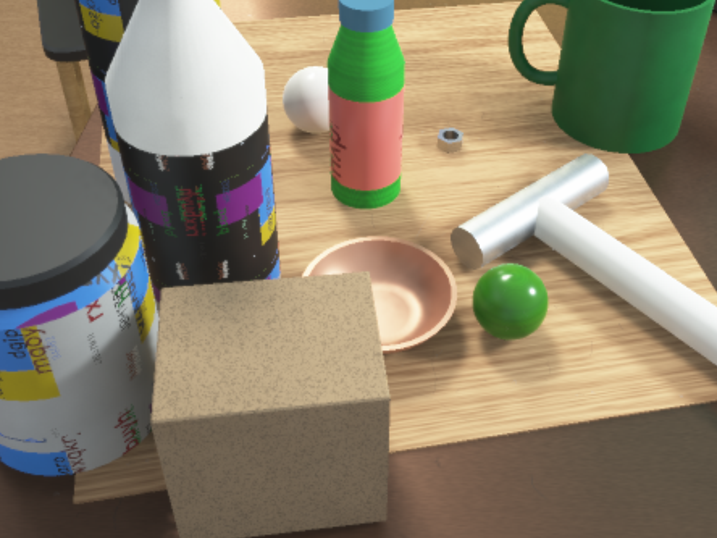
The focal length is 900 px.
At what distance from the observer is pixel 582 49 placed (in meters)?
0.56

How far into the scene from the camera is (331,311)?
1.233 ft

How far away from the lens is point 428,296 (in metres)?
0.49

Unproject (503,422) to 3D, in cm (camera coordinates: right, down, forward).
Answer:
(7.1, 7.4, 44.2)

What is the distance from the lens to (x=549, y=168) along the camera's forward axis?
58.4 cm

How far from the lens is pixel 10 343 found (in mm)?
355

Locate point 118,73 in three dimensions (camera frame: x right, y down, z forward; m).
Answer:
(-0.103, -0.084, 0.391)

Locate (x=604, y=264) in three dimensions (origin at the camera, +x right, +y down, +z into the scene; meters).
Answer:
(0.136, -0.003, 0.491)

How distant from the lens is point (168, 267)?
0.45m

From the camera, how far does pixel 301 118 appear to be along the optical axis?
0.59 meters

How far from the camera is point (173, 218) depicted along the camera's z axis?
424mm

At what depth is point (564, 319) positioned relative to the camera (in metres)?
0.49
